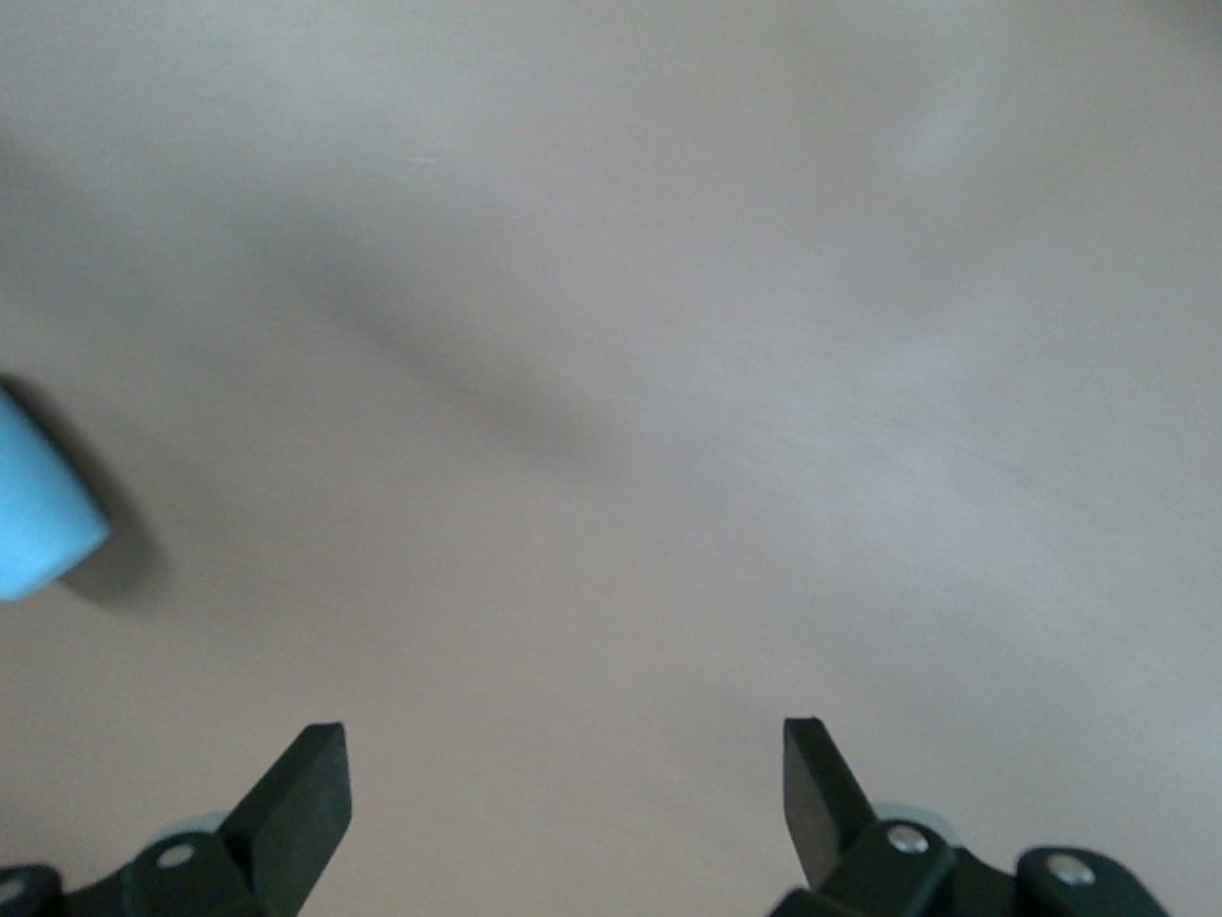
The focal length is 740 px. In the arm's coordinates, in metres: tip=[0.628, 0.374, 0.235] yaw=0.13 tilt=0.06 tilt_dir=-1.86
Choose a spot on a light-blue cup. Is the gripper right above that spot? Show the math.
Light-blue cup: at (52, 524)
Spot straight below the gripper: (601, 500)
Gap right in the picture: about -0.259 m
Gap up in the picture: about 0.002 m
Picture right, in the arm's axes = (cos(yaw), sin(yaw)) = (cos(0.13), sin(0.13)) = (0.992, 0.130)
Picture up, in the arm's axes = (-sin(yaw), cos(yaw)) = (-0.130, 0.992)
Move = gap right * picture right + gap up * picture up = -0.259 * (0.992, 0.130) + 0.002 * (-0.130, 0.992) = (-0.257, -0.032) m
Target = tip + move = (0.628, 0.374) + (-0.257, -0.032) = (0.371, 0.342) m
Length of the move = sqrt((-0.257)^2 + (-0.032)^2) = 0.259 m
Lined up (within 0.02 m)? 0.259 >= 0.02, so no
